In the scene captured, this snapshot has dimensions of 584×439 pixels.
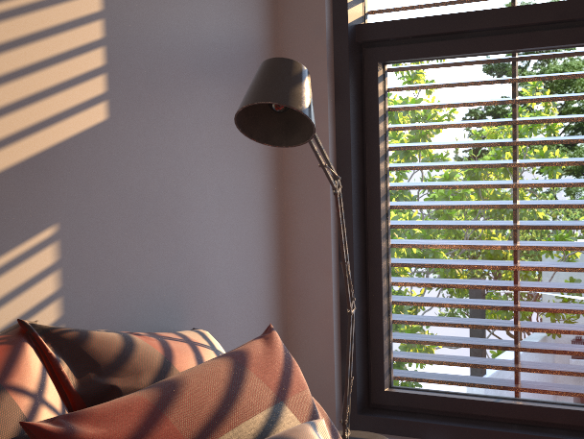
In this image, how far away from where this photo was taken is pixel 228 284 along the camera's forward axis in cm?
278

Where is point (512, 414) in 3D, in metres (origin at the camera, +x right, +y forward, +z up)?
(0.75, 2.81, -0.66)

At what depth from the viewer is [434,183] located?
2961 millimetres

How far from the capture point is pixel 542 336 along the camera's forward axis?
2.79m

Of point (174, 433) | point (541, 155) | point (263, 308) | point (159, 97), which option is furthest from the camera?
point (263, 308)

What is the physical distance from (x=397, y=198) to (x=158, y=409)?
1570 mm

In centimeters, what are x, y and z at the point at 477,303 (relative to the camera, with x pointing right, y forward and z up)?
(64, 290, -29)

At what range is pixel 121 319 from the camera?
2.35m

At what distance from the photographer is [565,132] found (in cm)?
272

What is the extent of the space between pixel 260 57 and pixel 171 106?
526 millimetres

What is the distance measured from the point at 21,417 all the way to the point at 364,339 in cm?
166

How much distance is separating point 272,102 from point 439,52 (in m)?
1.12

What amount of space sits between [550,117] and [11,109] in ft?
5.43

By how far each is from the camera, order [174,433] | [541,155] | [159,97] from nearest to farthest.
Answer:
[174,433], [159,97], [541,155]

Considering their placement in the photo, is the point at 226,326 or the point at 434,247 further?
the point at 434,247

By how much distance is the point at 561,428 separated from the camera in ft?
9.02

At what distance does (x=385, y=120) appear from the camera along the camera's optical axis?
9.99ft

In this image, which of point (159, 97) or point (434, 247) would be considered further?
point (434, 247)

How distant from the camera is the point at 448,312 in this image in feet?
9.71

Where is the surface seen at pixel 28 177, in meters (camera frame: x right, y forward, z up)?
(-0.63, 2.08, 0.10)

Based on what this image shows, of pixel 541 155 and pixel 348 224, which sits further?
pixel 348 224

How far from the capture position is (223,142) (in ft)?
9.07

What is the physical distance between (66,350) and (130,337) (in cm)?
18
